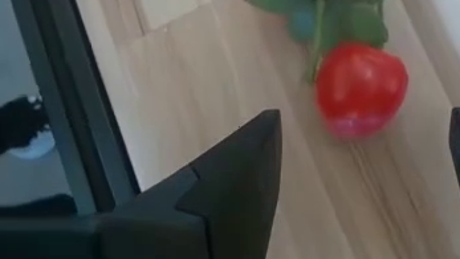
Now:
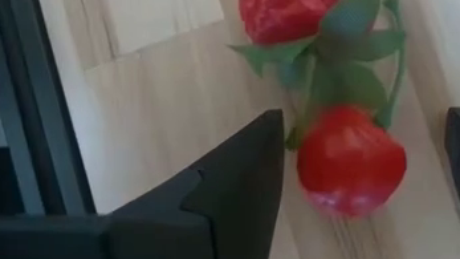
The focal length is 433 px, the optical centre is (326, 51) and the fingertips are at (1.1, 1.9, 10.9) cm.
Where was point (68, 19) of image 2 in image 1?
[101, 6]
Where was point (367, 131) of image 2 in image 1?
[372, 54]
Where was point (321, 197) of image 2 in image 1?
[339, 120]
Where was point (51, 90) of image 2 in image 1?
[89, 73]
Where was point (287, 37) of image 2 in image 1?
out of view
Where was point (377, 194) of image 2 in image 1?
[386, 110]
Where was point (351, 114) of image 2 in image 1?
[357, 45]
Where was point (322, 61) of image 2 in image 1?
[330, 5]
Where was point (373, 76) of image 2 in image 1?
[374, 15]
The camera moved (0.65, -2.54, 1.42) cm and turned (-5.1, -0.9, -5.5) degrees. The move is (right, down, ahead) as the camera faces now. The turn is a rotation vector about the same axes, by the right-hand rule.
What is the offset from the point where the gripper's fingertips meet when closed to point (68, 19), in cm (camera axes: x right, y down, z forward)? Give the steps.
In image 1: (101, 6)
Lens distortion: small
Corrected for the turn = (101, 6) rotated by (5.1, 0.9, 5.5) degrees = (113, -54)
Parallax in y = -54 - 19 = -73 px
Pixels from centre = -54 - 51 = -105 px
Depth = (focal length × move down - pixels from centre × move ahead) / parallax = (433 × (-2.54) - (-105) × 1.42) / (-73) = (-1099.82 - (-149.1)) / (-73) = -950.72 / (-73) = 13.0 cm
Right of the camera = (x - centre x) × depth / focal length = (68 - 326) × 13.0 / 433 = -7.7 cm
Down from the camera = (y - centre y) × depth / focal length = (19 - 51) × 13.0 / 433 = -1.0 cm
Offset = (right, down, depth) - fingertips = (-7.7, -1.0, 13.0) - (1.1, 1.9, 10.9) = (-8.8, -2.9, 2.1) cm
Is that point where the fingertips would close? no
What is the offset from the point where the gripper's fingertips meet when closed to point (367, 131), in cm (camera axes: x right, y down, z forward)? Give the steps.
In image 1: (372, 54)
Lens distortion: small
Corrected for the turn = (372, 54) rotated by (5.1, 0.9, 5.5) degrees = (380, 20)
Parallax in y = 20 - 131 = -111 px
Pixels from centre = 20 - 51 = -31 px
Depth = (focal length × move down - pixels from centre × move ahead) / parallax = (433 × (-2.54) - (-31) × 1.42) / (-111) = (-1099.82 - (-44.02)) / (-111) = -1055.8 / (-111) = 9.5 cm
Right of the camera = (x - centre x) × depth / focal length = (367 - 326) × 9.5 / 433 = 0.9 cm
Down from the camera = (y - centre y) × depth / focal length = (131 - 51) × 9.5 / 433 = 1.8 cm
Offset = (right, down, depth) - fingertips = (0.9, 1.8, 9.5) - (1.1, 1.9, 10.9) = (-0.2, -0.1, -1.4) cm
Is that point where the fingertips would close? yes
